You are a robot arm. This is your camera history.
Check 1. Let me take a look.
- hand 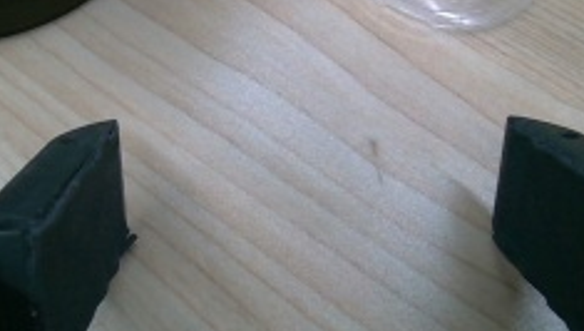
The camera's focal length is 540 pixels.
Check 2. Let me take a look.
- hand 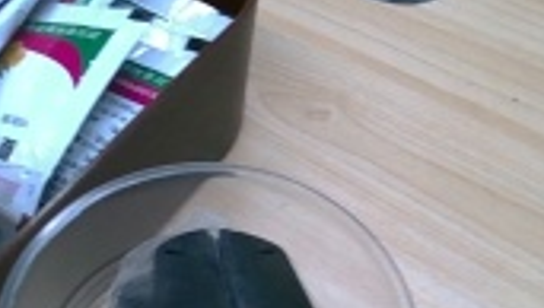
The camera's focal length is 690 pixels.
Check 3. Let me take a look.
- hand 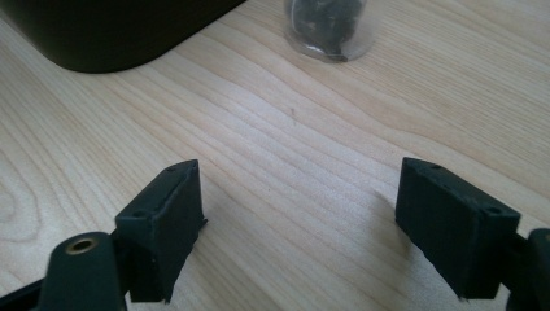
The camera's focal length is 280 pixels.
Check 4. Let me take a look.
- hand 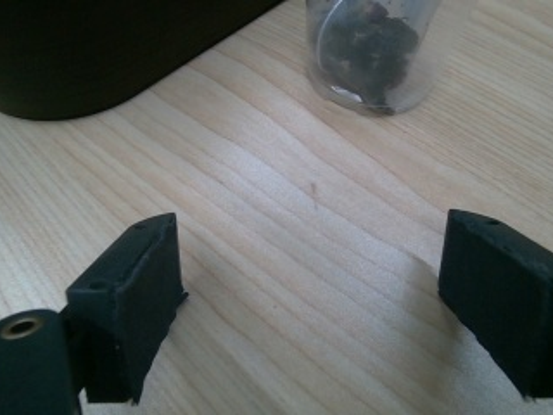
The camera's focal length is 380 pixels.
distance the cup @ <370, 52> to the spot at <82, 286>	104 mm.
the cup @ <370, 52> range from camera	117 mm.
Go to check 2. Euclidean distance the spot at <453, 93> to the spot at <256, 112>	78 mm.
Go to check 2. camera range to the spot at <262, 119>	271 mm.
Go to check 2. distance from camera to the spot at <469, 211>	254 mm.
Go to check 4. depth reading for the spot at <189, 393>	91 mm.
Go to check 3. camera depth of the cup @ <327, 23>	129 mm.
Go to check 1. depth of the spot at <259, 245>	104 mm.
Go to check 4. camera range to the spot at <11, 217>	115 mm.
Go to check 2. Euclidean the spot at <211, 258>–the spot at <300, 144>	153 mm.
